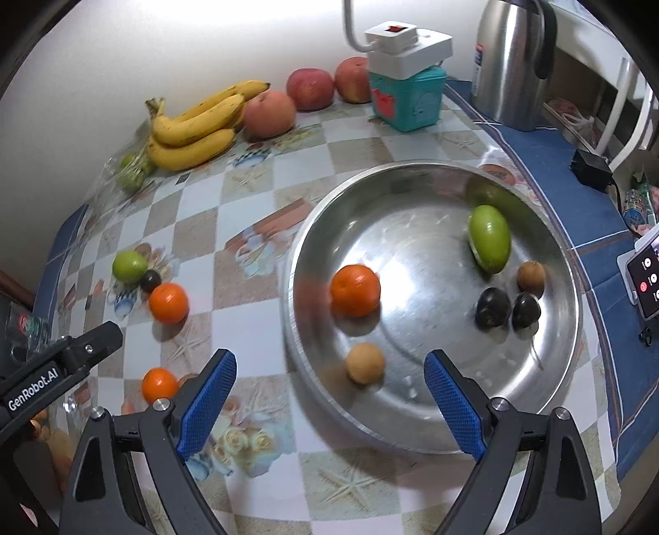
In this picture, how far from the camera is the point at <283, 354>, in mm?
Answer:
About 183 millimeters
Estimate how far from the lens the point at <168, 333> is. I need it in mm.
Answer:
About 208 millimeters
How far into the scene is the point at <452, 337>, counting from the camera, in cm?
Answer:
About 16.6 centimeters
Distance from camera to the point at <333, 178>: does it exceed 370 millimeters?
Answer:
No
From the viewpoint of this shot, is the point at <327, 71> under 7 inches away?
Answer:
No
